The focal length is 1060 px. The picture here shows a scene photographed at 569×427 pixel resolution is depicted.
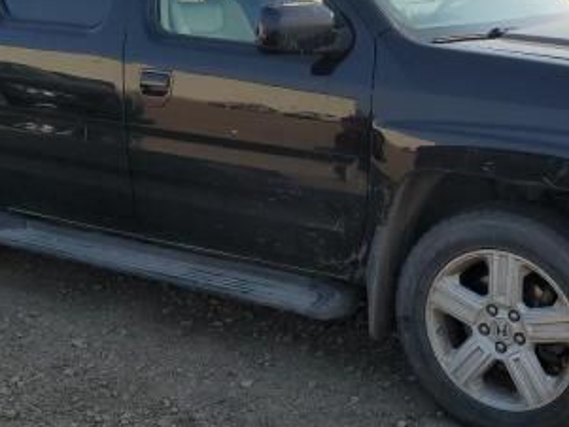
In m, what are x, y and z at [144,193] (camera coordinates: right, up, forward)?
(-0.57, 0.08, 4.45)

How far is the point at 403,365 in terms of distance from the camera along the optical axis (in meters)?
4.27

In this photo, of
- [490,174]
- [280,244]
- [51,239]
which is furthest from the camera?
[51,239]

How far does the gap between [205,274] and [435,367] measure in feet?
3.43

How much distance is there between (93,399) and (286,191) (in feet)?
3.49

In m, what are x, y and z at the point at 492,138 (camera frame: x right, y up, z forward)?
(0.68, 0.24, 3.43)

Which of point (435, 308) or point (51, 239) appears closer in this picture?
point (435, 308)

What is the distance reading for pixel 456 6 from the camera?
4.13 m

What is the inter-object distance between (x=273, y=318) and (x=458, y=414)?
128 centimetres

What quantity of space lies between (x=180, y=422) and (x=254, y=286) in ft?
1.91

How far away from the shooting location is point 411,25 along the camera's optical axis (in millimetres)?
3825

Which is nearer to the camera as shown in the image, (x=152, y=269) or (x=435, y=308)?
(x=435, y=308)

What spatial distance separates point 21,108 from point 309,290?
166 centimetres

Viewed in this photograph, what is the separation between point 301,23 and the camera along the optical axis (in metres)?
3.68

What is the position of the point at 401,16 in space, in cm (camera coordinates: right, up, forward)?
(43, 72, 385)

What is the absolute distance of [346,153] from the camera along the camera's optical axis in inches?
150

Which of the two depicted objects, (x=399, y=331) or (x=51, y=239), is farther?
(x=51, y=239)

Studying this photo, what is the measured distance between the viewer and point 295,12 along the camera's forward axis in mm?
3678

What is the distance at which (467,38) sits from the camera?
3.84 metres

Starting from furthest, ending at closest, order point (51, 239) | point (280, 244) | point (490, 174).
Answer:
point (51, 239) → point (280, 244) → point (490, 174)

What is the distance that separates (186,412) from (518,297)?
1.29m

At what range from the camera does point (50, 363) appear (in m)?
4.41

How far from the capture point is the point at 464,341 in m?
3.75
